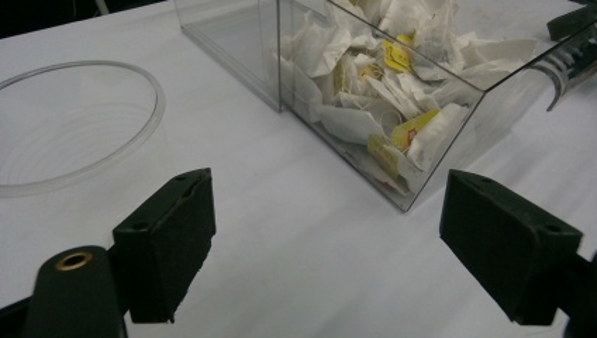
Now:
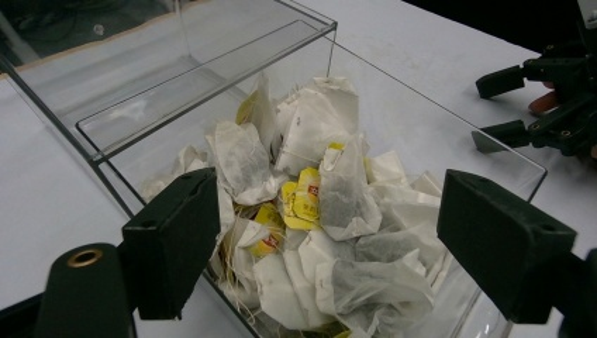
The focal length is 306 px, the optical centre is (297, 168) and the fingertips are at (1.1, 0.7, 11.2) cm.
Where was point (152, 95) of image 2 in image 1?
out of view
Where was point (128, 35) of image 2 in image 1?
out of view
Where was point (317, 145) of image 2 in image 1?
[410, 21]
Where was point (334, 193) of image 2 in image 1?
[427, 41]
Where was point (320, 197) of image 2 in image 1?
[414, 45]
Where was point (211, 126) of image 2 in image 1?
out of view
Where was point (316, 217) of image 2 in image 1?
[408, 64]
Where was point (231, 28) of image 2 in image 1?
out of view
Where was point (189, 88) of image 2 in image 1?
out of view
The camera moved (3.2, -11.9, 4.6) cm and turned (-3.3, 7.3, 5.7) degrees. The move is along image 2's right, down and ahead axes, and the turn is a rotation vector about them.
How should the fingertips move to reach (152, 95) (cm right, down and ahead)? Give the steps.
In image 1: out of view, so can't triangulate
Depth by eye: about 14.0 cm
Right of the camera = (x - centre x) * depth / focal length = (152 - 297) * 14.0 / 306 = -6.6 cm
Down from the camera = (y - centre y) * depth / focal length = (95 - 168) * 14.0 / 306 = -3.3 cm
Offset = (right, down, depth) - fingertips = (-6.6, -3.3, 14.0) - (1.1, 0.7, 11.2) = (-7.7, -4.0, 2.8) cm
Between the fingers? no
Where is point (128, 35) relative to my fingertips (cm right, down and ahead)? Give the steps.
In image 1: out of view, so can't triangulate
Depth by eye: about 27.4 cm
Right of the camera = (x - centre x) * depth / focal length = (128 - 297) * 27.4 / 306 = -15.1 cm
Down from the camera = (y - centre y) * depth / focal length = (35 - 168) * 27.4 / 306 = -11.9 cm
Offset = (right, down, depth) - fingertips = (-15.1, -11.9, 27.4) - (1.1, 0.7, 11.2) = (-16.2, -12.6, 16.2) cm
Between the fingers? no
